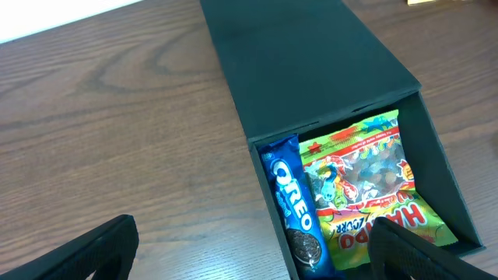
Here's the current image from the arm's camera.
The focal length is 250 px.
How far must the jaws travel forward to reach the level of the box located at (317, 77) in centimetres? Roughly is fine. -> 23 cm
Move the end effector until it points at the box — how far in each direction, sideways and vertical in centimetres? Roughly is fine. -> 8 cm right, 1 cm up
